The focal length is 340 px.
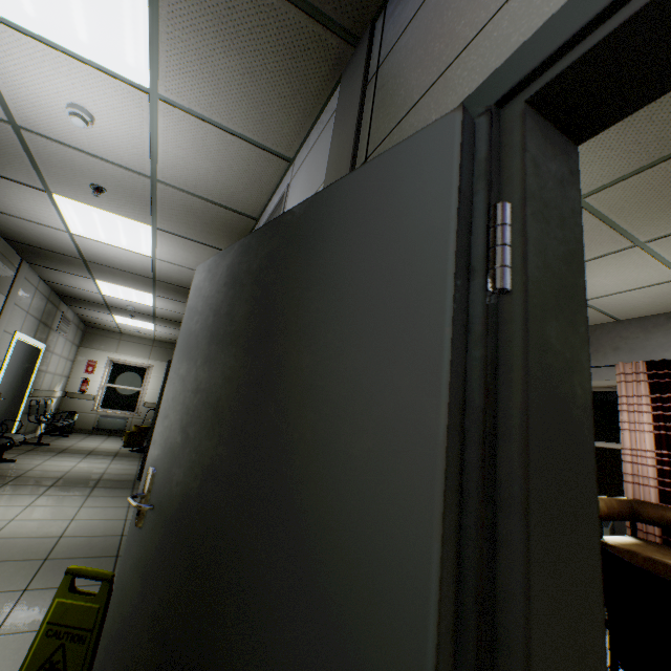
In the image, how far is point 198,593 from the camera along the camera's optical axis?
930 mm

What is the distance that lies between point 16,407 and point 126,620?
818 cm

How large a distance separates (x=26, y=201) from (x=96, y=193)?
1203 millimetres

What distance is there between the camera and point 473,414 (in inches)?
23.0

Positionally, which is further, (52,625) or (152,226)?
(152,226)

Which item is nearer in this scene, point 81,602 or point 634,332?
point 81,602

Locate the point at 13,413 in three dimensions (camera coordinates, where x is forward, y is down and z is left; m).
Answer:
(6.85, 1.60, 6.58)

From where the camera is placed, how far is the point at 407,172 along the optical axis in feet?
2.56

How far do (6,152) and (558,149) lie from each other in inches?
168

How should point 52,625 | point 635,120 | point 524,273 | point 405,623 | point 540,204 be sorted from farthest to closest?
point 635,120 > point 52,625 > point 540,204 > point 524,273 > point 405,623

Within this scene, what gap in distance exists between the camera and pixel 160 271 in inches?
208

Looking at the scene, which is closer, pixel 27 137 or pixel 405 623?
pixel 405 623

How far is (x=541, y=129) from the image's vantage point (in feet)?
2.36

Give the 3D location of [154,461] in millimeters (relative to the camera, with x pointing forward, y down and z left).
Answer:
(1431, 539, 771)

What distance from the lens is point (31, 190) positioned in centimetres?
353

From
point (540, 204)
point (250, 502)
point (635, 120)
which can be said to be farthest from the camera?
point (635, 120)

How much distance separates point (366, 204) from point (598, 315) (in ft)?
17.2

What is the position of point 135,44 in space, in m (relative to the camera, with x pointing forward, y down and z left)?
(1.92, -1.66, 1.14)

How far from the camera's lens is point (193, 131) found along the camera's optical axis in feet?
8.13

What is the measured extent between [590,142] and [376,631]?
2.81m

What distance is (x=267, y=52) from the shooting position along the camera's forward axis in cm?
187

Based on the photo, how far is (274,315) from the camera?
1.04 meters

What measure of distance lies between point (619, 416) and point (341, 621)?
17.6 feet
